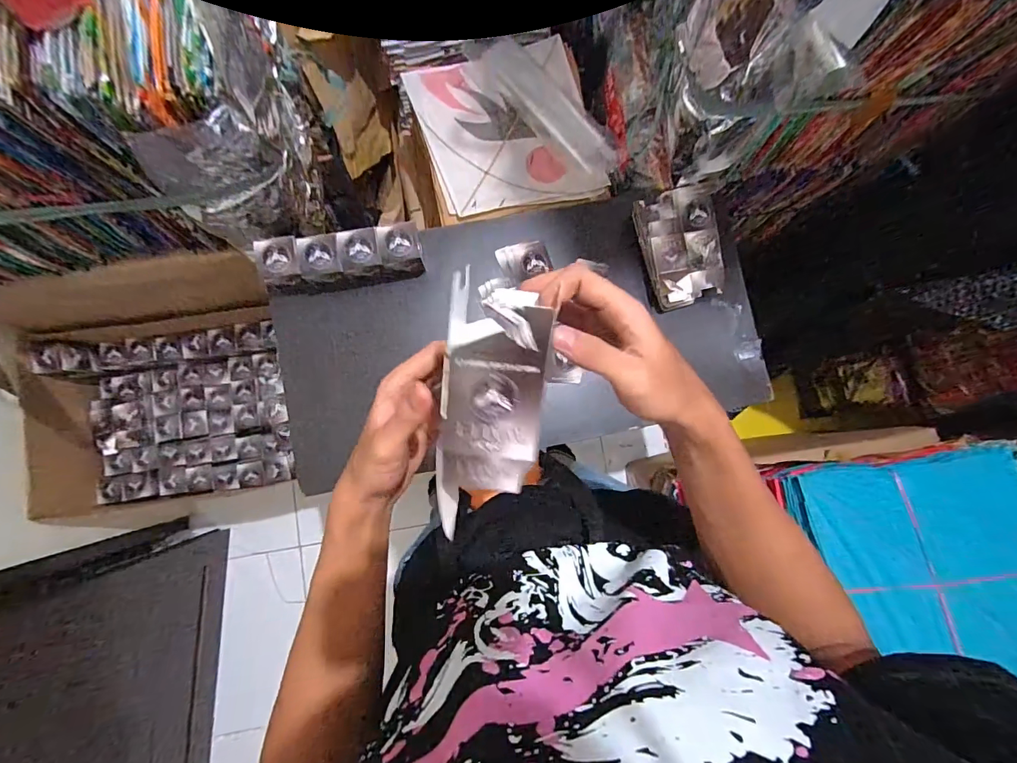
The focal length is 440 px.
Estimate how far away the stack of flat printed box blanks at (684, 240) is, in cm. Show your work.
Opposite edges: (666, 191), (694, 303)
Real span ≈ 19.1 cm
Apparent span = √((694 − 666)² + (303 − 191)²) = 115 px
Depth = focal length × real span ÷ apparent span = 440 × 19.1 ÷ 115 = 73.1 cm
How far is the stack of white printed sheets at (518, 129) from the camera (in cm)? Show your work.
Opposite edges: (506, 37), (558, 203)
Real span ≈ 35.6 cm
Apparent span = √((558 − 506)² + (203 − 37)²) = 174 px
Depth = focal length × real span ÷ apparent span = 440 × 35.6 ÷ 174 = 90.0 cm
